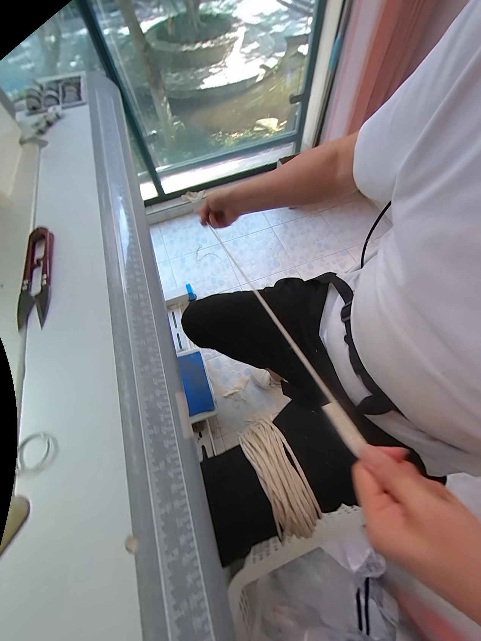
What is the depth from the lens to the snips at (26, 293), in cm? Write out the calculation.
Edge pixels: (42, 227), (25, 329)
Actual size across the view: about 10.6 cm
Size in pixels = sqrt((42 - 25)^2 + (329 - 227)^2) = 103 px
Focal length: about 220 px
Depth = focal length * actual size / size in pixels = 220 * 10.6 / 103 = 22.6 cm
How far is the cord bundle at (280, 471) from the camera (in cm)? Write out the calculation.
Edge pixels: (257, 420), (307, 537)
Actual size across the view: about 18.6 cm
Size in pixels = sqrt((307 - 257)^2 + (537 - 420)^2) = 127 px
Depth = focal length * actual size / size in pixels = 220 * 18.6 / 127 = 32.2 cm
